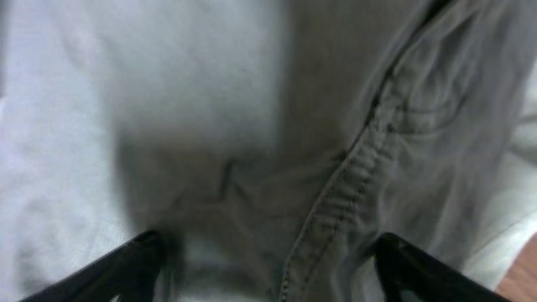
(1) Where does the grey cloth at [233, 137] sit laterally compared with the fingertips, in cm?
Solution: 1.3 centimetres to the left
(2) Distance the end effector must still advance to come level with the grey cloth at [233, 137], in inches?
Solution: 0.9 inches
